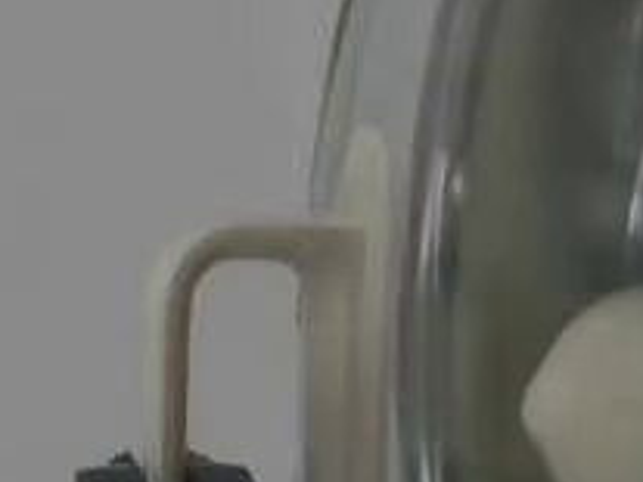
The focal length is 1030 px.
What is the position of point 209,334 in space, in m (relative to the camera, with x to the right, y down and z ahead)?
(-0.062, 0.050, 0.548)

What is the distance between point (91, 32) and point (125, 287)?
140mm

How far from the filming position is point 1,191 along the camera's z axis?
52.7 centimetres

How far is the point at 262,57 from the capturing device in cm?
55.8

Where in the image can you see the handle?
(172, 346)

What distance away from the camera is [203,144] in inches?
21.63

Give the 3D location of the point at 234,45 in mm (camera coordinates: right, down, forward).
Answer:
(-49, -106, 555)

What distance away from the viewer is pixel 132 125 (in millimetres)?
543

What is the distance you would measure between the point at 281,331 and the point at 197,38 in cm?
16.4

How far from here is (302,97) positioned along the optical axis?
22.10 inches

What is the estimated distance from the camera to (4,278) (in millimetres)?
524

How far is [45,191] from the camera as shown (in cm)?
53.2

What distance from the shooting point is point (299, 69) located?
561mm
